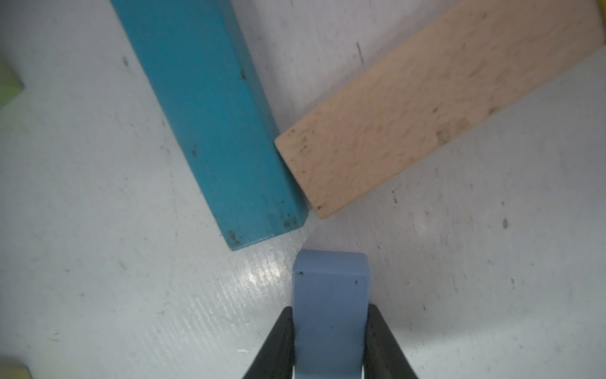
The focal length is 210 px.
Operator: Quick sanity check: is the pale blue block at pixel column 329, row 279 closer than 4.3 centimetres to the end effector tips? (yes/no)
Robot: Yes
